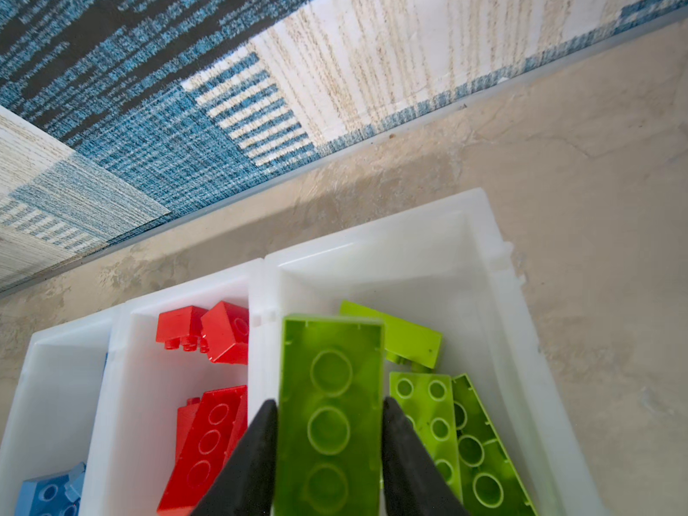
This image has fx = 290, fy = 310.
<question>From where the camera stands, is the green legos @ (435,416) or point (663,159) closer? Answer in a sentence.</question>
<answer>Measured from the camera, the closer of the green legos @ (435,416) and point (663,159) is the green legos @ (435,416).</answer>
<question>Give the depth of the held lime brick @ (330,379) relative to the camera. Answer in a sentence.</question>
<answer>Along the camera's viewing axis, the held lime brick @ (330,379) is 8.7 cm out.</answer>
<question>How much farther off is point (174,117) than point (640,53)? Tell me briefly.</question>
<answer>The extra depth of point (174,117) over point (640,53) is 4.9 cm.</answer>
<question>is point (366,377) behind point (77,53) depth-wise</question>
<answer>no</answer>
